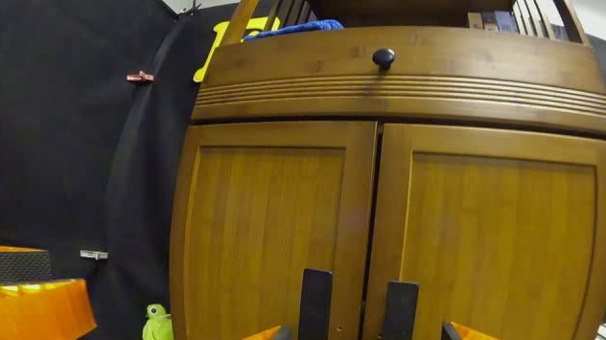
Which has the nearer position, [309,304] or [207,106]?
[309,304]

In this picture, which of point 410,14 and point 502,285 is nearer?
point 502,285

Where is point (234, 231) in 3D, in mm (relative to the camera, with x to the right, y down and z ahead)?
(-88, 84, 370)

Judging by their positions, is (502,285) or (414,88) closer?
(502,285)

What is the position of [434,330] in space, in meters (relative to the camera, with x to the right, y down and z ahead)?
(0.130, 0.191, 0.256)

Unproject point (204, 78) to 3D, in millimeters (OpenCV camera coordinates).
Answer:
(-160, -163, 448)

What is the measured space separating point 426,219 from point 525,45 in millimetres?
283

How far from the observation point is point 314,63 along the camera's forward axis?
0.38 meters

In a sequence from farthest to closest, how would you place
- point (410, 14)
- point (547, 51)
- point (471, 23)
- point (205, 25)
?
point (205, 25), point (410, 14), point (471, 23), point (547, 51)

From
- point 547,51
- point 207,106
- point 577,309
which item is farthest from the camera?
point 207,106

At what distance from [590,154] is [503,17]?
0.50m

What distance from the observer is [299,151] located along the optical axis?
0.36m

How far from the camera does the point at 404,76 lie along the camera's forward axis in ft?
1.08

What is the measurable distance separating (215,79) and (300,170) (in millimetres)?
224

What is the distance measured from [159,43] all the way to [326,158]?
3.697ft

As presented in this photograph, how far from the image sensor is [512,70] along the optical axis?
0.28 metres

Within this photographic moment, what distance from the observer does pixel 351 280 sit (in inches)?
11.97

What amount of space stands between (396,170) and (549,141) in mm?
174

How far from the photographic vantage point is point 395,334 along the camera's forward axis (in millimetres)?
244

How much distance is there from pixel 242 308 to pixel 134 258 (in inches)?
29.77

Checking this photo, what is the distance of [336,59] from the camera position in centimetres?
37.2

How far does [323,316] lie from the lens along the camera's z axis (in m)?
0.27

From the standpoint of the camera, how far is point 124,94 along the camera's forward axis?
3.077 ft
